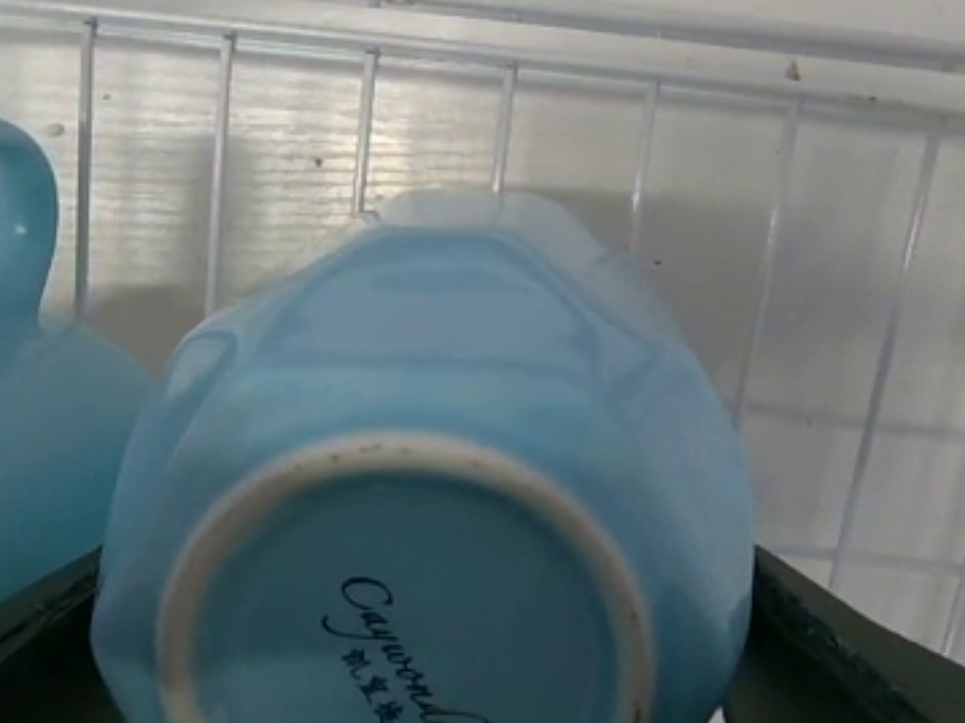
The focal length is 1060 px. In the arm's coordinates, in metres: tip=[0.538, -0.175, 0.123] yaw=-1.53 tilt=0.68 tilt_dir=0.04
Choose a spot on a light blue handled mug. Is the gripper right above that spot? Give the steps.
Light blue handled mug: at (419, 627)
Where the gripper would land: (442, 558)
Gap right in the image ≈ 0.000 m
Gap up in the image ≈ 0.010 m (measured parallel to the ground, though from here the point appears below the landing spot)
Image right, in the arm's axes = (cos(yaw), sin(yaw)) = (cos(-1.53), sin(-1.53)) = (0.041, -0.999)
Image up, in the arm's axes = (-sin(yaw), cos(yaw)) = (0.999, 0.041)
Move = gap right × image right + gap up × image up = 0.000 × (0.041, -0.999) + 0.010 × (0.999, 0.041) = (0.010, 0.000) m
New position = tip + move = (0.538, -0.175) + (0.010, 0.000) = (0.548, -0.175) m
Length of the move = √(0.010² + 0.000²) = 0.010 m
Lined up (within 0.02 m)? 0.010 < 0.02, so yes
